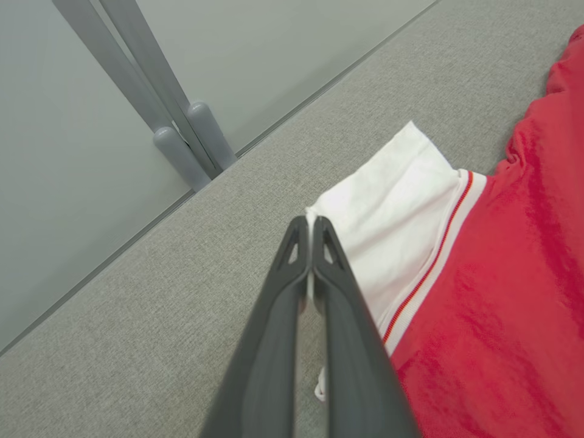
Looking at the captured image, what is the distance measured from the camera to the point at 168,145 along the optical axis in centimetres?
50.0

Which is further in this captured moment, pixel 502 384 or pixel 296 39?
pixel 296 39

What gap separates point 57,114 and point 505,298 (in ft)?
1.637

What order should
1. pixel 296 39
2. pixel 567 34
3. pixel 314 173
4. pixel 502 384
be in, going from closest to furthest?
1. pixel 502 384
2. pixel 314 173
3. pixel 567 34
4. pixel 296 39

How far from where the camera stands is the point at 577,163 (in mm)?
220

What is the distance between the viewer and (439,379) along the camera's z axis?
0.543ft

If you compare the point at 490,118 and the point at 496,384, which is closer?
the point at 496,384

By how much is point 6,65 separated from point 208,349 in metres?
0.367

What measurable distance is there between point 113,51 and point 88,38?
0.030m

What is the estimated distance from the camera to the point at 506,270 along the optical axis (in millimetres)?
189

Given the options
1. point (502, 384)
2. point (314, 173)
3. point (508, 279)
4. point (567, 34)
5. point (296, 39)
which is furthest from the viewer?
point (296, 39)

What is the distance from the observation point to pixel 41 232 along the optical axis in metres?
0.451

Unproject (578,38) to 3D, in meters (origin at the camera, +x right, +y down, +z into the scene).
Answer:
(0.318, -0.200, 0.296)

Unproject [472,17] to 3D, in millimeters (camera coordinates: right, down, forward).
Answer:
(231, -258, 354)

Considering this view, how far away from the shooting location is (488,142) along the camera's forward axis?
24.8 cm

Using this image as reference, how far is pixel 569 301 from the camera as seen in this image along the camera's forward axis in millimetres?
176

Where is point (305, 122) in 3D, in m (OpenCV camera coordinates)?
(0.013, -0.097, 0.293)

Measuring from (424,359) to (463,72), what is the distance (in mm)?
288

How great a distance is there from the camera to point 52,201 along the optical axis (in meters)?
0.431

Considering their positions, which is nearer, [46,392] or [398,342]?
[398,342]

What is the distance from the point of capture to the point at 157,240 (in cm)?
25.0

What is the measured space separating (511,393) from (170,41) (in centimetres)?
50.9

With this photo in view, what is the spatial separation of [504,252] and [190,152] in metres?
0.501
